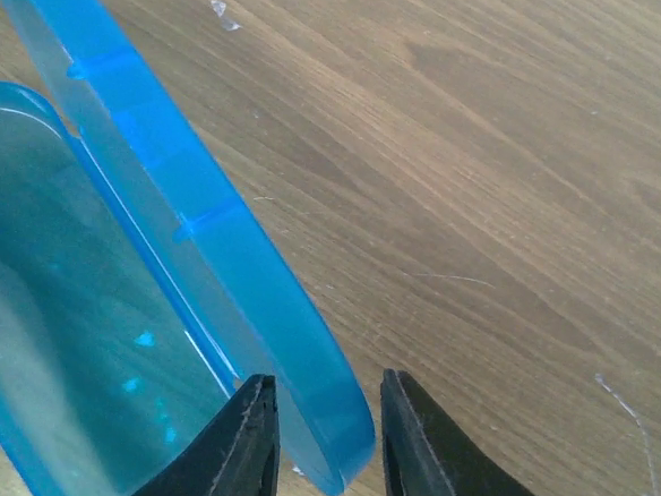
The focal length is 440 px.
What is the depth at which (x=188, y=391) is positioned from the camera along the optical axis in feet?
0.469

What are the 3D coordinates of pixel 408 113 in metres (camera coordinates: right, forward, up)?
(0.031, 0.179, 0.054)

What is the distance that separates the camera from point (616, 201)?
17.8 cm

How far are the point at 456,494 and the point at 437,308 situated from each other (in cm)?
10.9

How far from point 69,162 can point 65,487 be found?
0.108 metres

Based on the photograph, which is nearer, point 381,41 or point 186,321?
point 186,321

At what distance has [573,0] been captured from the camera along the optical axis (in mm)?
204

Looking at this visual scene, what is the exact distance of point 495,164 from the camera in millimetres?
177

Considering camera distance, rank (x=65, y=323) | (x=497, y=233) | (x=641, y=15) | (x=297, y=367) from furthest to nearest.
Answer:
(x=641, y=15)
(x=497, y=233)
(x=65, y=323)
(x=297, y=367)

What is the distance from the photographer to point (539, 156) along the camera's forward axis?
18.0 centimetres

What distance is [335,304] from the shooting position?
0.156 meters

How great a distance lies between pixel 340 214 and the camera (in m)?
0.165

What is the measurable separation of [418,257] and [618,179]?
0.093 metres

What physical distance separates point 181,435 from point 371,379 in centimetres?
6.4

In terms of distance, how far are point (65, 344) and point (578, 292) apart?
0.597 feet

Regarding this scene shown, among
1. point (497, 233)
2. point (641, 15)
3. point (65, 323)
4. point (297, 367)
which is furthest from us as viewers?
point (641, 15)

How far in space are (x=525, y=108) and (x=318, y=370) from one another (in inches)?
6.16

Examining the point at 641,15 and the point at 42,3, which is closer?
the point at 42,3

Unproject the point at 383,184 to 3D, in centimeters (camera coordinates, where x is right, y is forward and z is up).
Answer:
(2.0, 17.0, 2.4)

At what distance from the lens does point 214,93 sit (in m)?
0.173

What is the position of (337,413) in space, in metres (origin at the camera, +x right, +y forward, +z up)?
(0.001, 0.082, -0.031)

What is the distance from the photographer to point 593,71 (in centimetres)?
19.4

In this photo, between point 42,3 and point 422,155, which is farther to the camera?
point 422,155
